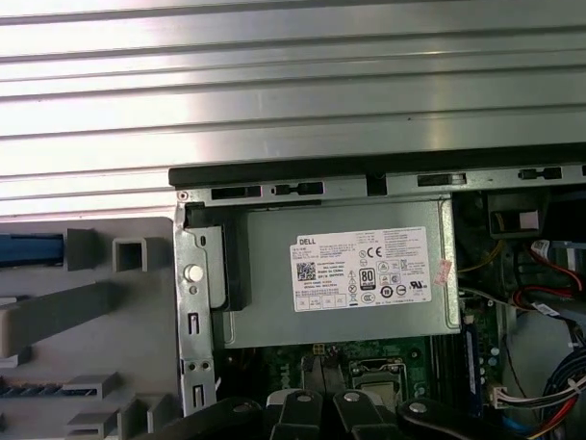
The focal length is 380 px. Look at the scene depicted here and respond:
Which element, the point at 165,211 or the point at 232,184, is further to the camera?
the point at 165,211

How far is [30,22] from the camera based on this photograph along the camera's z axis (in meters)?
0.383

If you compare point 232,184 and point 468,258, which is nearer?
point 232,184

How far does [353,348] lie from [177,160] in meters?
0.246

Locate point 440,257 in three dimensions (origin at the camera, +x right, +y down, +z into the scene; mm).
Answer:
(83, 21, 212)

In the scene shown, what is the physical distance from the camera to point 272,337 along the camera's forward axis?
21.2 cm

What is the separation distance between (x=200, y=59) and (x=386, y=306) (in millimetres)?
303

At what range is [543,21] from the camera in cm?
37.6

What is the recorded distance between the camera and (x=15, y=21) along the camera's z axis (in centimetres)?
38.3

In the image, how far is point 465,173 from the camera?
0.204 metres

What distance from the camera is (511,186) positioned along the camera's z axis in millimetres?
204

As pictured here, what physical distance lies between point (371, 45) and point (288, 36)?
0.275 feet

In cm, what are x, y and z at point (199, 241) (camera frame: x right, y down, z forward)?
(-4.9, 1.1, 20.2)

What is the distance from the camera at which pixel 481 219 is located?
360 millimetres

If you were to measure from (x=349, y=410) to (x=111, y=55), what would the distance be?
40.3cm

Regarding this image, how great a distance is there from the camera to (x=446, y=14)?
37.7 cm

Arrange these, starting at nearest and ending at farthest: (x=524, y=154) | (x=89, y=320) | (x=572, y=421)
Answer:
(x=524, y=154), (x=89, y=320), (x=572, y=421)

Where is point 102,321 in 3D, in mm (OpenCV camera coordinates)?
(-183, 97, 366)

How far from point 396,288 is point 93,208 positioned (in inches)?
12.09

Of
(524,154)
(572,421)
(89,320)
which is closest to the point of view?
(524,154)

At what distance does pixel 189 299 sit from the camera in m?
0.200

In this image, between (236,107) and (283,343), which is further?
(236,107)

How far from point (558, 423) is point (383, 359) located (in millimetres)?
144
